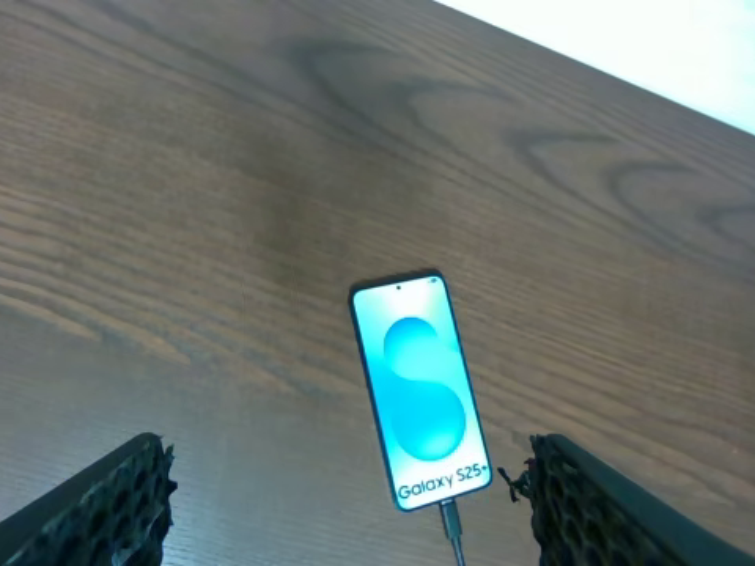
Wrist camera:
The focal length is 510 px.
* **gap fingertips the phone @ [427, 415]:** 278 millimetres
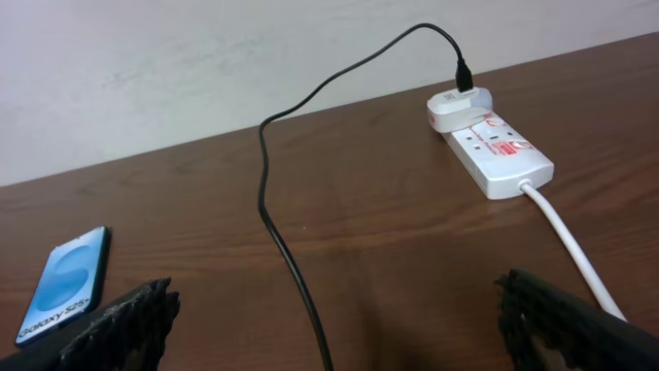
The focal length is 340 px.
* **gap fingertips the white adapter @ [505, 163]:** 282 millimetres
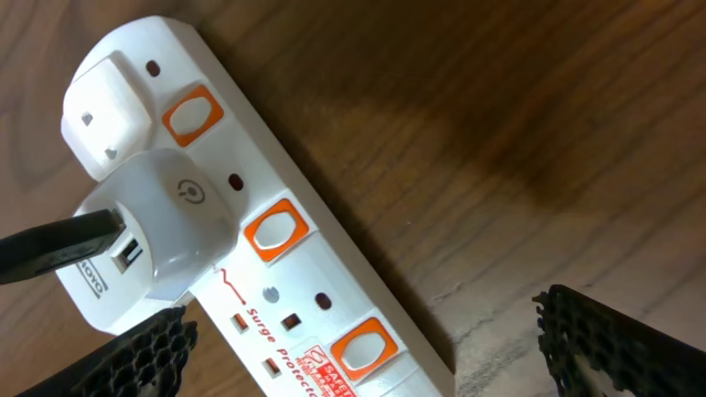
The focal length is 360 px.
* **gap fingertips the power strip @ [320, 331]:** 42 millimetres
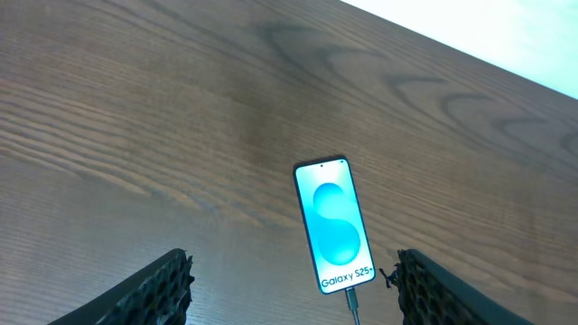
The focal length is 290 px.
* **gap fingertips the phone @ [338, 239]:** 278 millimetres
